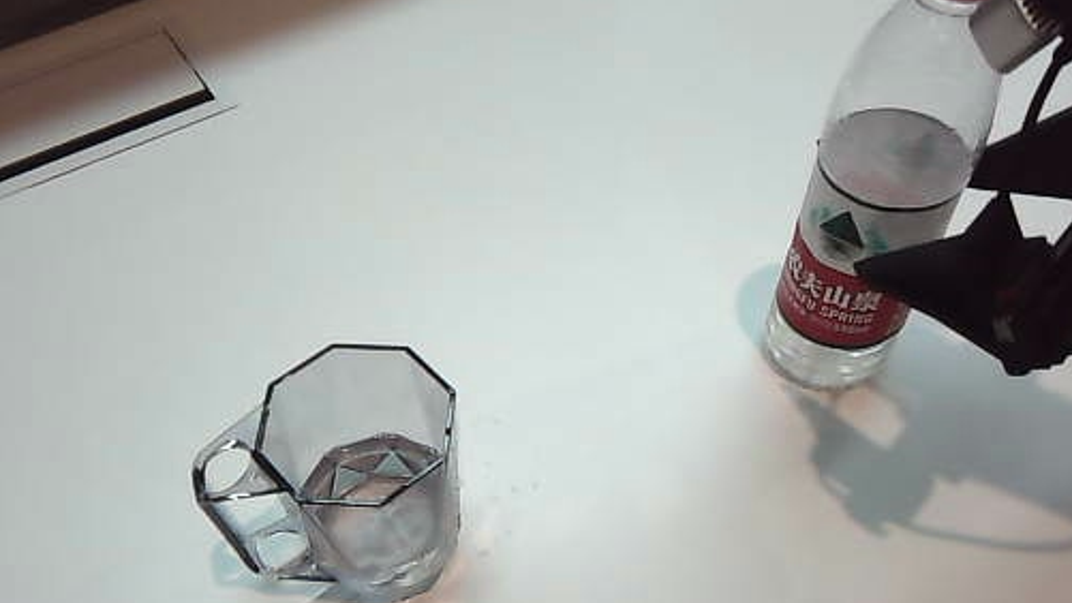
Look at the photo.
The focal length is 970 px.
[request] In a horizontally flipped copy of this photo, which side of the mug would the bottle at [908, 127] be on: right or left?
[reply] left
[request] If I exchange the positions of the bottle at [908, 127] and the mug, which way does the mug travel in this photo, left or right?
[reply] right
[request] Looking from the bottom of the picture upward, is the bottle at [908, 127] seen later than the mug?
[reply] yes
